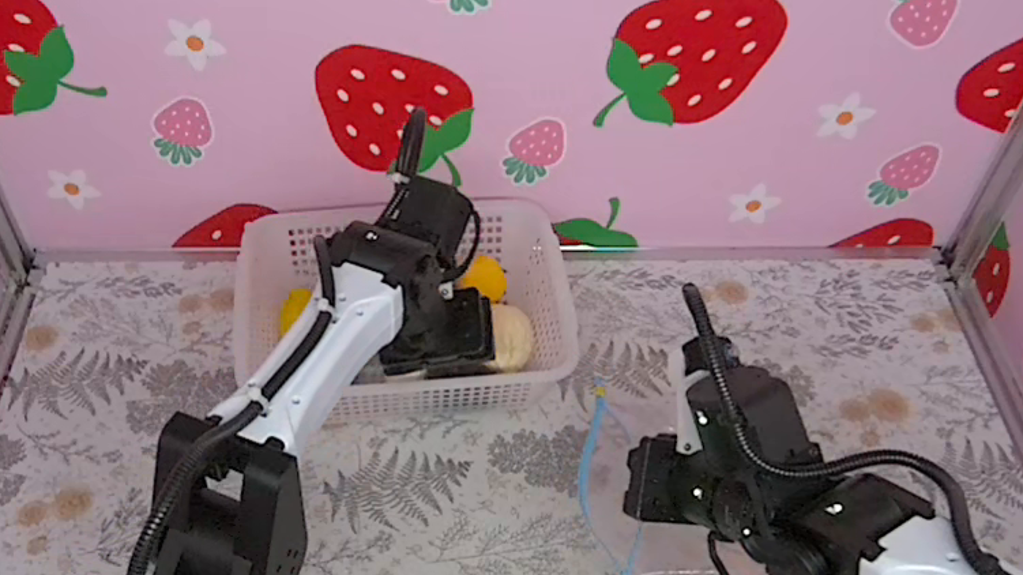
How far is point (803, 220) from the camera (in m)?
1.248
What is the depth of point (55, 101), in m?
1.103
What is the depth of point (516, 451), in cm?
105.7
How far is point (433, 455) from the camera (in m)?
1.057
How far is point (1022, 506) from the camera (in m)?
1.019
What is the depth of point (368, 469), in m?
1.046
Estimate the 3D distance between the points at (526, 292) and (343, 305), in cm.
46.0
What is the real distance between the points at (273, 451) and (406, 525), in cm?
39.4
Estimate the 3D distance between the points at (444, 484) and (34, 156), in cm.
61.4
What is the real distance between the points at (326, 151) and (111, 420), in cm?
38.9
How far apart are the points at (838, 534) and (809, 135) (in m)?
0.697
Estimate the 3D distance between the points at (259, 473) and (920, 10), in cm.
85.2
